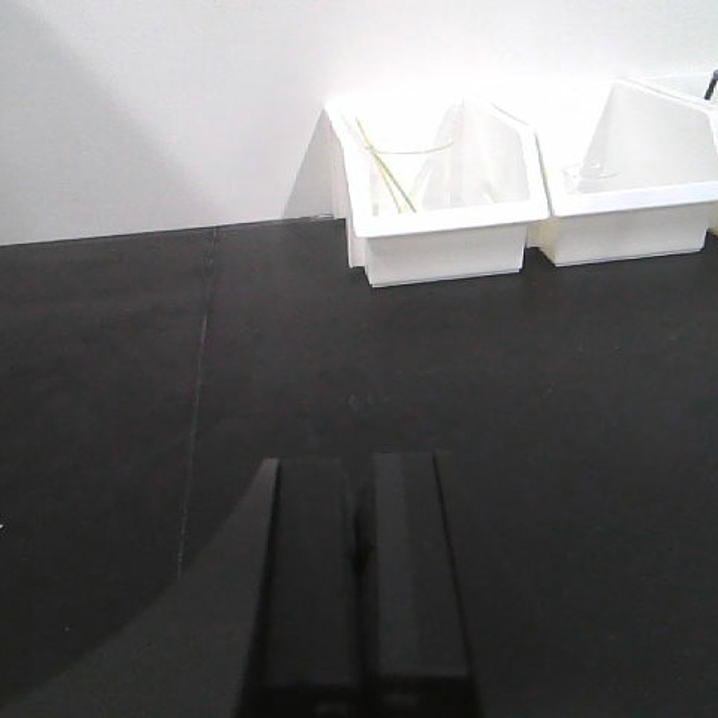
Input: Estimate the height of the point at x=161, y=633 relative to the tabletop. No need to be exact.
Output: Its height is 8 in.
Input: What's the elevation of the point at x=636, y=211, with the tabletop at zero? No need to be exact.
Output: Its height is 2 in.
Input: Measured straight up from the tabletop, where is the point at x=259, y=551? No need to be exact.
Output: Its height is 8 in.
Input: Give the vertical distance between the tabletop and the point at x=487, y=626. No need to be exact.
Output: Its height is 8 in.
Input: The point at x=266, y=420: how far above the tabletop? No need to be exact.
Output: It's 0 in up.
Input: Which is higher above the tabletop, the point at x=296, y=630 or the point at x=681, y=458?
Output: It's the point at x=296, y=630.
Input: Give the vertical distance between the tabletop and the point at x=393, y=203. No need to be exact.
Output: Its height is 2 in.
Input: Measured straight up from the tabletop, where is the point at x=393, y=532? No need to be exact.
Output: It's 8 in up.
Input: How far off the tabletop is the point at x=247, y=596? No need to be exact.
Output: It's 8 in up.
